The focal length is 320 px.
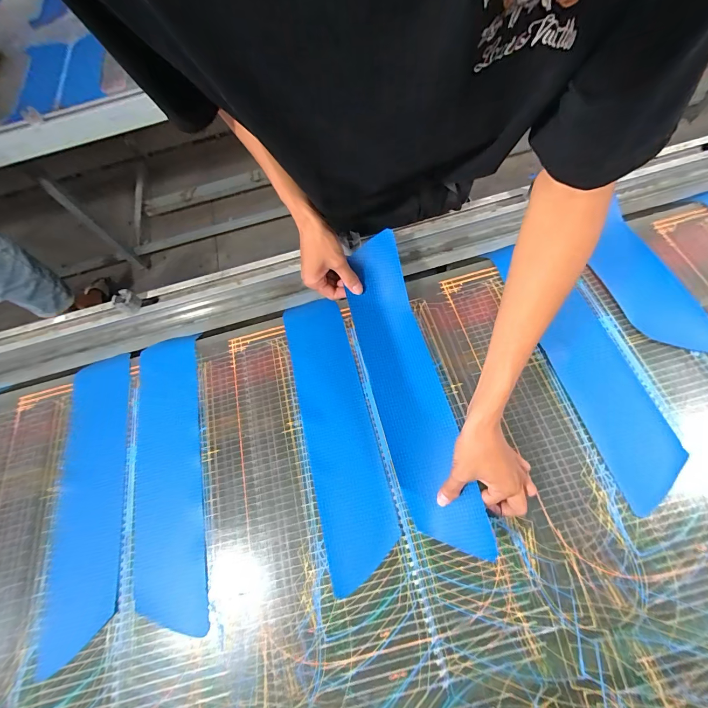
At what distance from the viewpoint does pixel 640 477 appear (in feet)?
1.393

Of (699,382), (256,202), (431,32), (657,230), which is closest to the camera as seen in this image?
(431,32)

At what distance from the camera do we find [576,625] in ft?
1.227

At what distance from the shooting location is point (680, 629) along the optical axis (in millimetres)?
364

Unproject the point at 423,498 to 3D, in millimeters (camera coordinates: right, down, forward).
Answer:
(95, 198, 434)

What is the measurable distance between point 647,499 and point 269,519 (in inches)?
20.00

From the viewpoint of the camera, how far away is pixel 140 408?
55.9cm

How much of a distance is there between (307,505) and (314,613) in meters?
0.125

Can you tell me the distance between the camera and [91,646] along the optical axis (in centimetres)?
41.2

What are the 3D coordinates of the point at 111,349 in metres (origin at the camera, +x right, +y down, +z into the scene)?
(-0.469, -0.009, 0.612)

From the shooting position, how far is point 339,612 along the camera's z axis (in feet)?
1.324

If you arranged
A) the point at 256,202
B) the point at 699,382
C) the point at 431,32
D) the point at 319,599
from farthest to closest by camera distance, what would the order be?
the point at 256,202 → the point at 699,382 → the point at 319,599 → the point at 431,32

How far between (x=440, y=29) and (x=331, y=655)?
0.617 metres

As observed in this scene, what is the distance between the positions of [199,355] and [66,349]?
26.4 centimetres

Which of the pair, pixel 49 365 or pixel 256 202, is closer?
pixel 49 365

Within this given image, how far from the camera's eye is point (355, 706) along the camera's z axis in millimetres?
366

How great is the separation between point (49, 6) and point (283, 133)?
2141 millimetres

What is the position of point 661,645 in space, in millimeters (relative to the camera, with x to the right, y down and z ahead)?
(350, 332, 360)

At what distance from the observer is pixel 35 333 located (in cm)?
62.8

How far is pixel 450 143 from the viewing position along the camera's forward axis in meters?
0.312

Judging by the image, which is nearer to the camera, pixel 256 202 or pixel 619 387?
pixel 619 387

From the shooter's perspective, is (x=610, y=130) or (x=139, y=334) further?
(x=139, y=334)

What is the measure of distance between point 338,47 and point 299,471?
0.474 metres
